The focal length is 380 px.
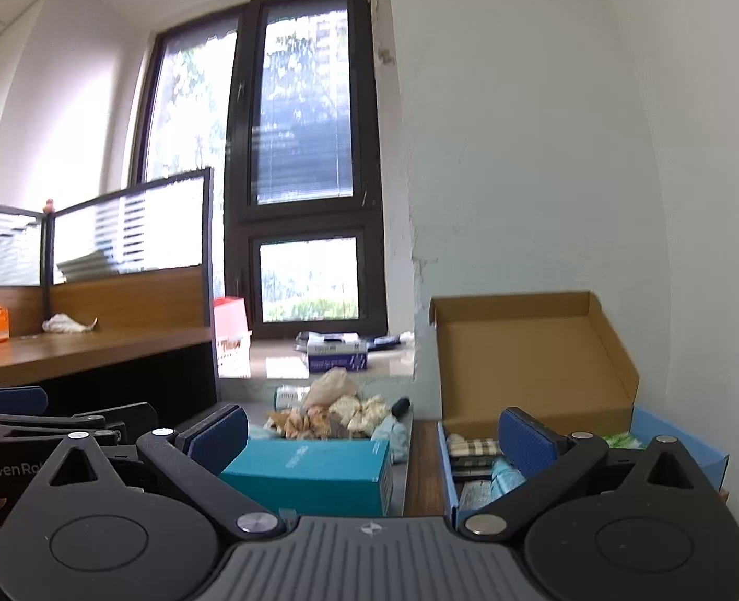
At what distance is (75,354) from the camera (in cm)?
38.6

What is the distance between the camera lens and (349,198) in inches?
65.85

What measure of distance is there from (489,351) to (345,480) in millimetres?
430

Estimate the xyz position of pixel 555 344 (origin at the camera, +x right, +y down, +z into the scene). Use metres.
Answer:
(0.334, 0.077, 0.638)

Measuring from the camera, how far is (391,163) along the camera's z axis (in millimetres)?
1604

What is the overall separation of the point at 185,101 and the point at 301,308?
55.04 inches

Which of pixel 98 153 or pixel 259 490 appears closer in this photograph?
pixel 259 490

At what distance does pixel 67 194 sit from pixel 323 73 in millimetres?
1461

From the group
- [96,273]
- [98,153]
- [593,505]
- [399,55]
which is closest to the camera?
[593,505]

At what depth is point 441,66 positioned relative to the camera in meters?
0.73

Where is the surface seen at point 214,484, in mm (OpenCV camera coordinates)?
(-31, 36, 67)

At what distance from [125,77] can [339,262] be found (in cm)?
190.8

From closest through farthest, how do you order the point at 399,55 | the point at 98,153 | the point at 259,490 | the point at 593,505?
the point at 593,505 → the point at 259,490 → the point at 399,55 → the point at 98,153

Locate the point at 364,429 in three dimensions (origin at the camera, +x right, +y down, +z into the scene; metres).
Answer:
(-0.007, 0.178, 0.517)

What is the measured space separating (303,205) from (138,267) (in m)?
1.00

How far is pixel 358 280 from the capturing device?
168.9 centimetres

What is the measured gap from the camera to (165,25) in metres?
1.83

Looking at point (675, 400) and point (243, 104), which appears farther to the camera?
point (243, 104)

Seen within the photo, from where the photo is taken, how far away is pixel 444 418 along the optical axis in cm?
54.0

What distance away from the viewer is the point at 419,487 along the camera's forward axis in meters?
0.44

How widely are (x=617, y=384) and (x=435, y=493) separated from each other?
361mm

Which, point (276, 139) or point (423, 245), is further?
point (276, 139)

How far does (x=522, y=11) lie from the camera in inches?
27.31
